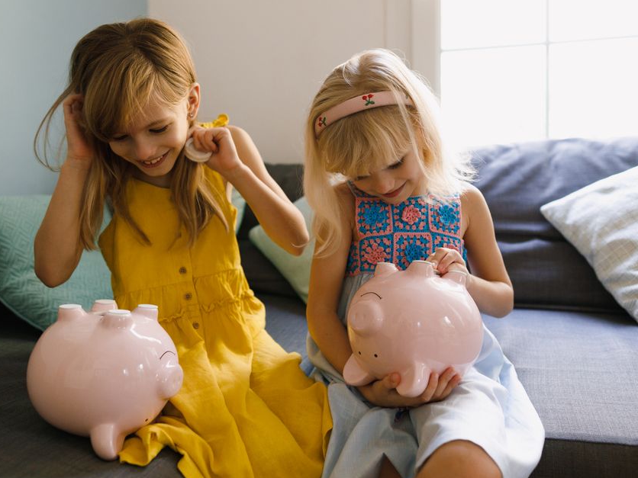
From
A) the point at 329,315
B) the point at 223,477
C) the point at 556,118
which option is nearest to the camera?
the point at 223,477

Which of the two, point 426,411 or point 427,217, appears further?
point 427,217

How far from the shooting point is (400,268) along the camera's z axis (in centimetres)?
124

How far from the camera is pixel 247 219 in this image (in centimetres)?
218

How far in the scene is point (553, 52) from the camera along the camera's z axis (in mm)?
2310

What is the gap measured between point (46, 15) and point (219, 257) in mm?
1286

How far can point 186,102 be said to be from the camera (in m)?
1.24

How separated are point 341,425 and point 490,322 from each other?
708mm

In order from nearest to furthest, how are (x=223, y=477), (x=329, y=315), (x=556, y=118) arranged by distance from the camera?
(x=223, y=477) < (x=329, y=315) < (x=556, y=118)

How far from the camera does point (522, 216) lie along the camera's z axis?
6.27 feet

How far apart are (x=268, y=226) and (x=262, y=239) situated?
73cm

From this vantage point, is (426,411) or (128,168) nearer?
(426,411)

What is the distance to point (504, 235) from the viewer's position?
192cm

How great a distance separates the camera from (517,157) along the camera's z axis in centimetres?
199

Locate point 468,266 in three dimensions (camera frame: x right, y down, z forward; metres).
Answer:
(0.30, 0.06, 1.38)

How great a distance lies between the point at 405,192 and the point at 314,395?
0.39m

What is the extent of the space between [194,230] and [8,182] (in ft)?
3.33

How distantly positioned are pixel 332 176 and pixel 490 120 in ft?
4.29

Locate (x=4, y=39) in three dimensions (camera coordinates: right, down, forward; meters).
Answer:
(-0.92, -0.58, 1.96)

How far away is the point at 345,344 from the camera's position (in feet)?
3.90

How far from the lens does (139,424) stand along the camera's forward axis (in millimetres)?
976

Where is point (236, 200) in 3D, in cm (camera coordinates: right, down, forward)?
(-26, -12, 215)

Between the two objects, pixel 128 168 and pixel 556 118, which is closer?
pixel 128 168
